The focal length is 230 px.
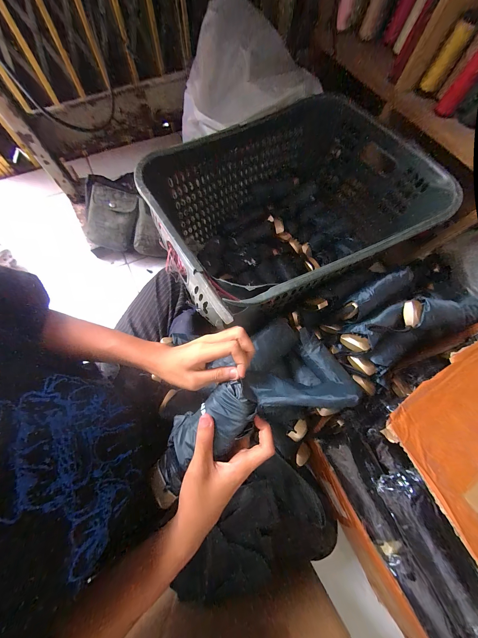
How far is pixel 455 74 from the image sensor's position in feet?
1.506

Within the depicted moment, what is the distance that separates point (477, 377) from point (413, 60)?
2.162 ft

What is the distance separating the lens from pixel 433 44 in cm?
45.8

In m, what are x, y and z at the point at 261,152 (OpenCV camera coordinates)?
(0.057, -0.416, 0.563)

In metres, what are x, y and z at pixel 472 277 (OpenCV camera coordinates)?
(0.605, -0.108, 0.583)

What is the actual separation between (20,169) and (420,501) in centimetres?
141.9

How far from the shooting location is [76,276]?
984 millimetres

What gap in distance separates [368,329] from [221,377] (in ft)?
0.904

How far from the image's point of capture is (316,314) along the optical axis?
1.417 feet

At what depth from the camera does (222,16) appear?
48.9 centimetres

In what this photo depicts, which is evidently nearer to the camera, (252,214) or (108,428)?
(108,428)

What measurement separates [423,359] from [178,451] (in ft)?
1.641

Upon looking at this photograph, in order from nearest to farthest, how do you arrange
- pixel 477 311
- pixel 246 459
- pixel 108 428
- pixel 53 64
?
1. pixel 246 459
2. pixel 108 428
3. pixel 477 311
4. pixel 53 64

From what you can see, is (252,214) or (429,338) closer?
(429,338)

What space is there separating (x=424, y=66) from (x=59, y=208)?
3.831 ft

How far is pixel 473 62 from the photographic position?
17.03 inches

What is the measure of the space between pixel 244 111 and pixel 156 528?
2.862 feet

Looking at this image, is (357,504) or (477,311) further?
(477,311)

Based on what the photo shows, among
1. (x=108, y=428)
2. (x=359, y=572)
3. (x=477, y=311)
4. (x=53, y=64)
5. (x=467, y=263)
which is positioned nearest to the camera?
(x=108, y=428)

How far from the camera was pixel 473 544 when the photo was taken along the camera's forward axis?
0.239m

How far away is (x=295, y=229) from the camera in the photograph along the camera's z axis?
0.670 m

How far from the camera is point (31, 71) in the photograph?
0.651 metres

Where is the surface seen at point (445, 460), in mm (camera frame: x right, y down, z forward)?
(253, 173, 277)
